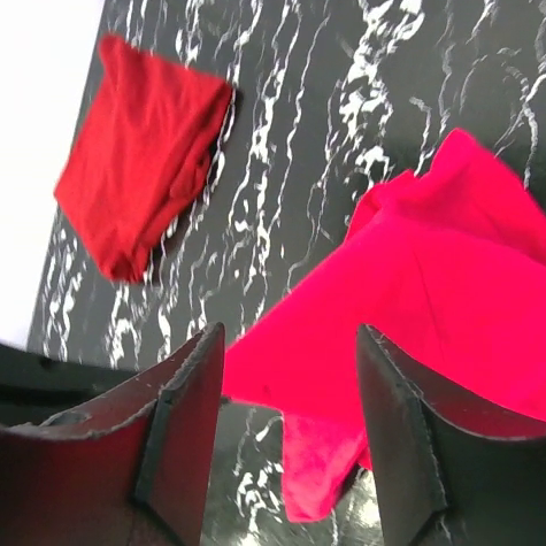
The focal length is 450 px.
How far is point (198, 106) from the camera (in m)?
0.475
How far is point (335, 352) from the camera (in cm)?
23.0
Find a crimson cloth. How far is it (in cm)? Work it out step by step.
Pixel: (137, 166)
Edge pixels: (102, 274), (168, 61)
Size in pixels = sqrt((168 - 102)^2 + (274 - 61)^2) = 223 px
Real size: about 26.5 cm
Depth = focal length * real size / size in pixels = 450 * 26.5 / 223 = 53.5 cm
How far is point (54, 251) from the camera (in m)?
0.684
